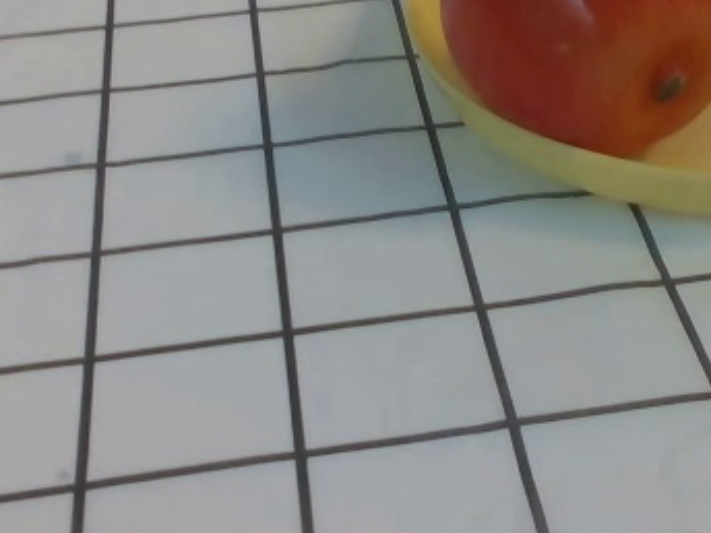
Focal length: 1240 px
> Give the depth of the spot at pixel column 544, row 174 relative to the camera.
about 330 mm
> Let me know whether the spot at pixel column 538, row 451 is farther from the camera than 200 mm. (Y/N)
Y
> What's the range from the camera to the spot at pixel column 151, row 246?
about 324 mm
> How far does the spot at pixel column 544, row 174 sit from the spot at pixel column 151, row 246?
about 105 mm
> Is the spot at pixel column 174, row 85 nearer the camera than the spot at pixel column 191, row 261, or is it the reverse?
the spot at pixel column 191, row 261
> Is the spot at pixel column 63, row 333 more than 140 mm from where the picture was taken? (Y/N)
Y
> Say the depth of the spot at pixel column 325, row 209.
about 329 mm
> Estimate, in the real 3D scene, the distance from the spot at pixel column 538, row 451 to the spot at pixel column 325, row 209.
about 97 mm
